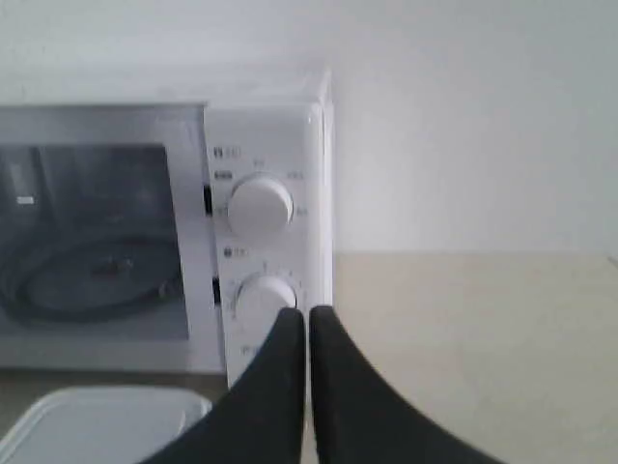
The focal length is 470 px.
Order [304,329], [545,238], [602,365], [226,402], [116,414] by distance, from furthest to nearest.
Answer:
[545,238] → [602,365] → [116,414] → [304,329] → [226,402]

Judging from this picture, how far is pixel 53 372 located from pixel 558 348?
0.516 m

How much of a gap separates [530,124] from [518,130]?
17 millimetres

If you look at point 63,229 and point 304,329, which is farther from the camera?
point 63,229

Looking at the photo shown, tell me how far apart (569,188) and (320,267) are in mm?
450

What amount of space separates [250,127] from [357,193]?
1.185ft

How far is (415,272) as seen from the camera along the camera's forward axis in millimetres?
681

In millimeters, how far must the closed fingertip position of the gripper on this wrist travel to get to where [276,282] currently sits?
242

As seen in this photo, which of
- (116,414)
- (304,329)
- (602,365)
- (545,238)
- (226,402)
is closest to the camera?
(226,402)

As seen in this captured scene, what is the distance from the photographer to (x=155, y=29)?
598 millimetres

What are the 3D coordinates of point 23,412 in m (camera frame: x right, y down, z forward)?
(-0.255, 0.180, 0.431)

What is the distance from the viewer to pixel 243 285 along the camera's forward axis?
1.200ft

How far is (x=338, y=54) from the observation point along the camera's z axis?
59.6 centimetres

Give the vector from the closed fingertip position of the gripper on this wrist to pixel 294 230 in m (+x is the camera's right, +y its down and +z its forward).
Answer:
(-0.008, -0.018, 0.226)

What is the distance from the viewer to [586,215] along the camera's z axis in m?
0.657

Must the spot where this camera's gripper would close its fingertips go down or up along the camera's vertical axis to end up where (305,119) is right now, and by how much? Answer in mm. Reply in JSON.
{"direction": "up", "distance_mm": 94}

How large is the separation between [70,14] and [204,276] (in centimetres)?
42.8

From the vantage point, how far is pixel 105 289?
491 mm

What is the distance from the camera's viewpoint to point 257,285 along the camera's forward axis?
358 millimetres

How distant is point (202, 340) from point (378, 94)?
379mm

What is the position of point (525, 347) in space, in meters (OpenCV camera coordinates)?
(0.230, 0.143, 0.506)

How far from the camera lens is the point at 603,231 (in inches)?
26.16

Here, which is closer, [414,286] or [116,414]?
[116,414]

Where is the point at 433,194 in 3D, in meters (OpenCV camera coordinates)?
(0.174, -0.023, 0.661)

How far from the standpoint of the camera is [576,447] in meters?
0.381

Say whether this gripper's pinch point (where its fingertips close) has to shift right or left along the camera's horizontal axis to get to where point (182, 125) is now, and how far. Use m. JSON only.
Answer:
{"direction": "left", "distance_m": 0.086}

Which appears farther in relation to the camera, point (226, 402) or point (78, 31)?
point (78, 31)
